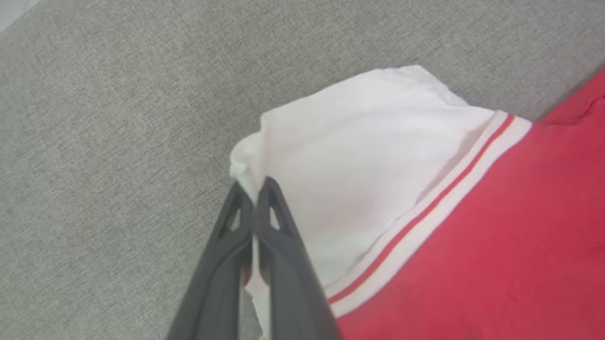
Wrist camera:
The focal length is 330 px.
Let me check the distance from the surface at 116,79 to the white sleeve at 375,135. In millimeters, please.
147 millimeters.
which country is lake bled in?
slovenia
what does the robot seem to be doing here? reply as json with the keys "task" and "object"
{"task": "gripping or moving cloth, maybe to fold or straighten it", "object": "fabric item"}
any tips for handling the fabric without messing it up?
pinch it lightly by an edge and move slowly so it doesn't bunch up or snag.
If I'm looking through this camera, how far away is the white sleeve at 375,135? In millimeters, please.
168 millimeters.
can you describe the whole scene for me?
a dark two-fingered gripper reaches in from the bottom and meets the edge of a red and white piece of cloth, which looks like clothing. a white band with a red stripe runs between the white and red parts. it's all lying on a plain grey surface.
